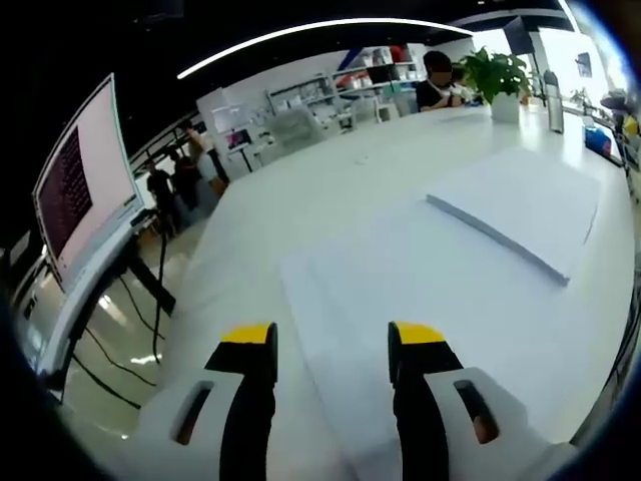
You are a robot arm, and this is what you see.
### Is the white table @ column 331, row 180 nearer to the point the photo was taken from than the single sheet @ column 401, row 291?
no

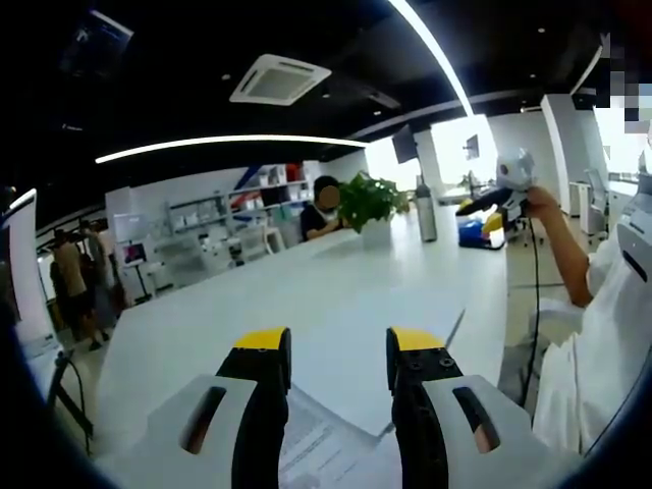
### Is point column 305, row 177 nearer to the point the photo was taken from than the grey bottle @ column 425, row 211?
no

